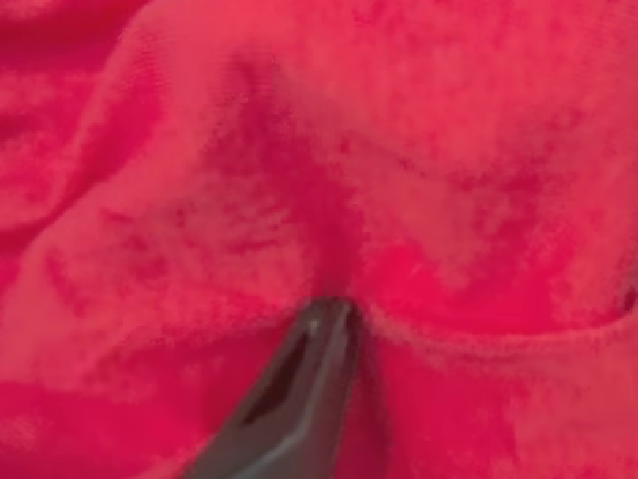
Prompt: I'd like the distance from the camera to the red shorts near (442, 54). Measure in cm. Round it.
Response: 8

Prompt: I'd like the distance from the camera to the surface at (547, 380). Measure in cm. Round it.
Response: 9

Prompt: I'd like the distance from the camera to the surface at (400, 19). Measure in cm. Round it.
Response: 8

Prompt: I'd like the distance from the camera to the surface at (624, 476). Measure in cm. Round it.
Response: 8

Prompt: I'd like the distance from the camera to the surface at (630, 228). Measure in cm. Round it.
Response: 8

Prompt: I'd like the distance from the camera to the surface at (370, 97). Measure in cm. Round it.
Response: 9

